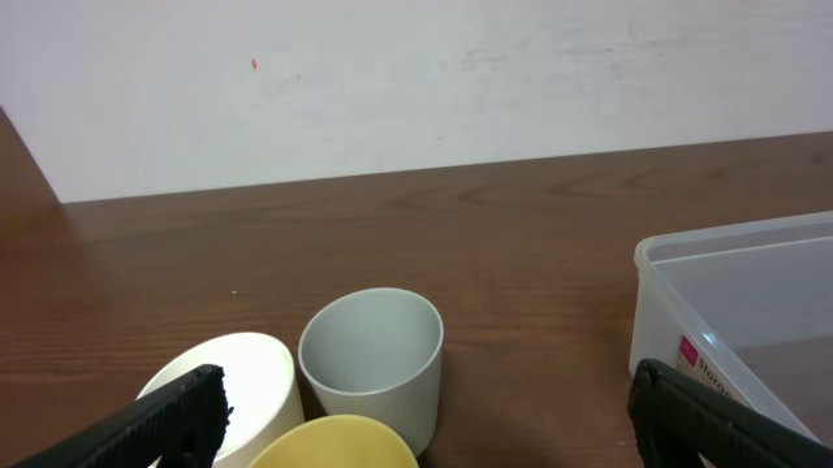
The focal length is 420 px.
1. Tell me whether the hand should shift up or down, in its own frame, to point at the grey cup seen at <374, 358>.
Down
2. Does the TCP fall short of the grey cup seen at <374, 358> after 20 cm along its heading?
No
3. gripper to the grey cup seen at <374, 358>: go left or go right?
Left
